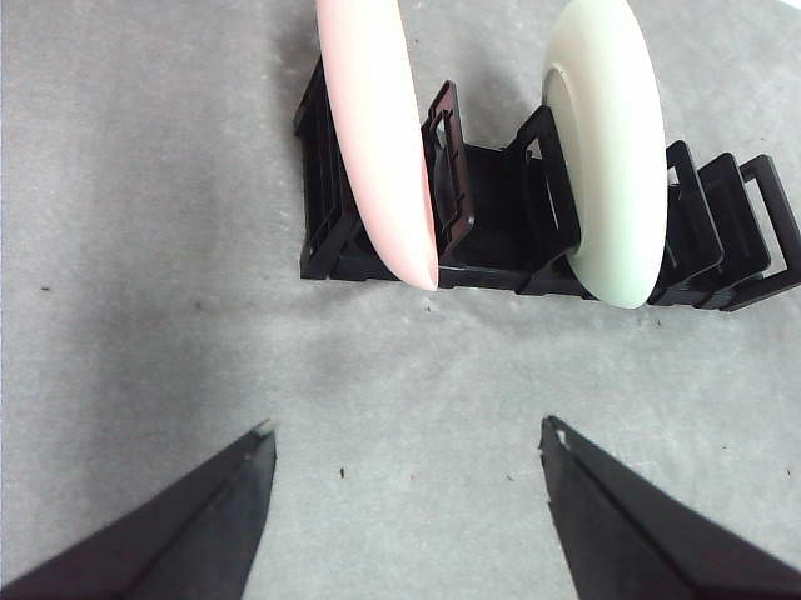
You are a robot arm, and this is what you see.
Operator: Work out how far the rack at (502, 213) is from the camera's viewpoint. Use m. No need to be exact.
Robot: 0.43 m
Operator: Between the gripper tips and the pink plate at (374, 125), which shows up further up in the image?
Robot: the pink plate at (374, 125)
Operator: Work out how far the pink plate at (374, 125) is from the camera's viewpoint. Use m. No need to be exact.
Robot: 0.24 m
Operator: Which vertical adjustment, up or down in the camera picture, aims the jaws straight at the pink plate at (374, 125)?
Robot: up
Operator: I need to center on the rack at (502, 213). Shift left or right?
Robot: right
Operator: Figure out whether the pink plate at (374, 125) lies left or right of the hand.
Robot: left
